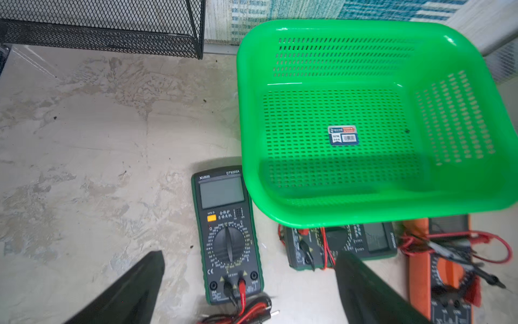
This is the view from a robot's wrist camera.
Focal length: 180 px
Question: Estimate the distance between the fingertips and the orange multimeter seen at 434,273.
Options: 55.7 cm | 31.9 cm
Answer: 31.9 cm

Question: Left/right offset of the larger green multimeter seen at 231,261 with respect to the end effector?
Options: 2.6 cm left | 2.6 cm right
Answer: 2.6 cm left

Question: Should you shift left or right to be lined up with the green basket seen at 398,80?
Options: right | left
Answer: right

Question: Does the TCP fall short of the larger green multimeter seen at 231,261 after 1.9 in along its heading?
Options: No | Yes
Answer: Yes

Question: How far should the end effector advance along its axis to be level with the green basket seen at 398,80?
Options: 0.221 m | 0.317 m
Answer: 0.317 m

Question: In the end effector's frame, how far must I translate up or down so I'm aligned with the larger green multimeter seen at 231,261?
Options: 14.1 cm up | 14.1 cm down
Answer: 14.1 cm down

